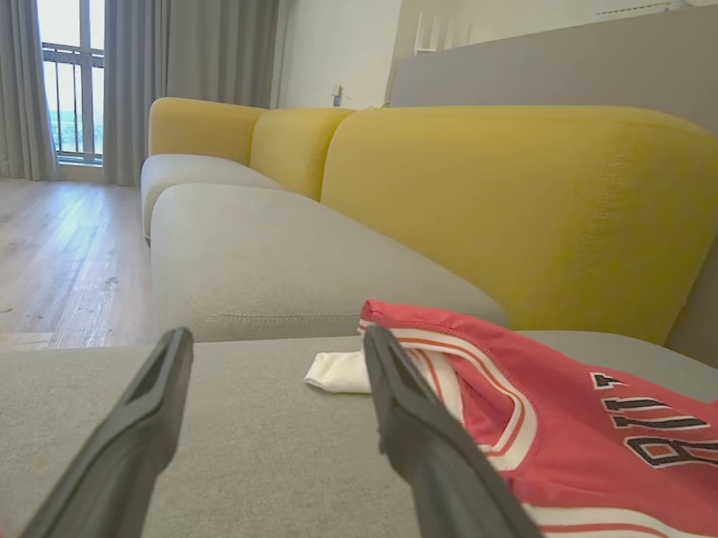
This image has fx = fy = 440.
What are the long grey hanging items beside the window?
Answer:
Curtains
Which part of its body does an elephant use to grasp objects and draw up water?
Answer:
An elephant uses its trunk to grasp objects and draw up water.
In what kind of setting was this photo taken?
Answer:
An indoor living area
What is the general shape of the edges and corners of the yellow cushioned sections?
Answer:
Rounded
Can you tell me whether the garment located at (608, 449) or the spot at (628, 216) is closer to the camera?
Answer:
That's the garment located at (608, 449).
